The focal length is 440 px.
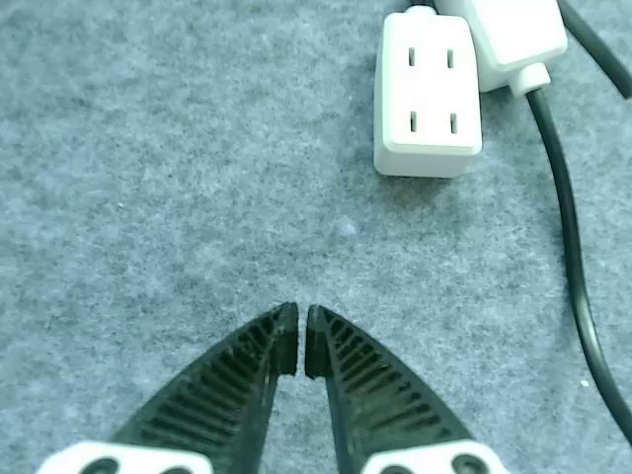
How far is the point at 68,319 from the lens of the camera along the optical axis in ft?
0.50

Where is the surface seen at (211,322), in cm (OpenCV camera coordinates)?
(-4.1, 3.0, 15.6)

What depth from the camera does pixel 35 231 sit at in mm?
157

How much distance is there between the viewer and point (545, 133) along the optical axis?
0.17 m

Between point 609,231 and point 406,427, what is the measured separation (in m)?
0.14

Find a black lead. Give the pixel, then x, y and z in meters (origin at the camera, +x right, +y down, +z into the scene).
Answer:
(568, 217), at (0.090, -0.007, 0.169)

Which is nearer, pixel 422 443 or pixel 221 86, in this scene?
pixel 422 443

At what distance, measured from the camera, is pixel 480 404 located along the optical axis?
16.0 centimetres

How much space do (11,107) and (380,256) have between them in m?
0.15

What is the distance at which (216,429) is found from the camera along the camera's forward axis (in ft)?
0.27

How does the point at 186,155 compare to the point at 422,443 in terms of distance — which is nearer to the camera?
the point at 422,443

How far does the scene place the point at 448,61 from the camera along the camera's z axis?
160mm

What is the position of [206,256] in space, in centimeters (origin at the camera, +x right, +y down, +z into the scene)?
(-4.4, 0.7, 15.9)

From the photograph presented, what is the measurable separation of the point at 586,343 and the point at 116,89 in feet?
0.64

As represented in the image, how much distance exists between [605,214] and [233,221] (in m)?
0.14

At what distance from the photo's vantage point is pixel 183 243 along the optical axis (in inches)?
6.27

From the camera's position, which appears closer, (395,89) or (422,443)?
(422,443)

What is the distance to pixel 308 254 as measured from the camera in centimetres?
16.3
